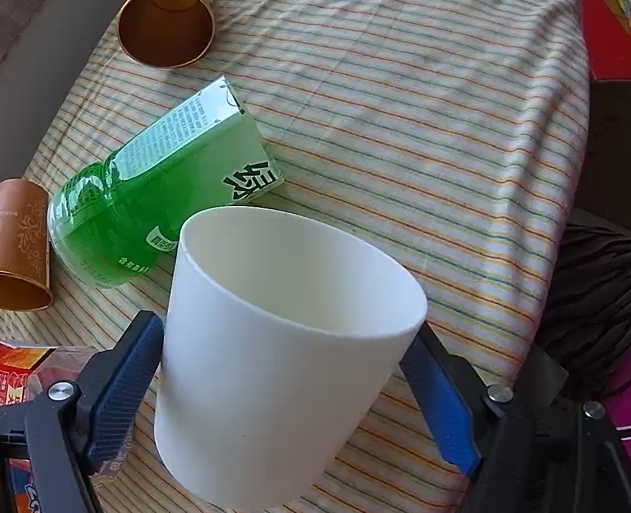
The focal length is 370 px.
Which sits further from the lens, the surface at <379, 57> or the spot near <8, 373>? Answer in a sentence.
It would be the surface at <379, 57>.
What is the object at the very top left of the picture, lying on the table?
A brown cup
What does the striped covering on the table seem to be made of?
Woven fabric
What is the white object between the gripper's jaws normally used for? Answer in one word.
Drinking
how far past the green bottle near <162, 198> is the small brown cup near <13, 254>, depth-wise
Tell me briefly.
Close to 2.8 centimetres.
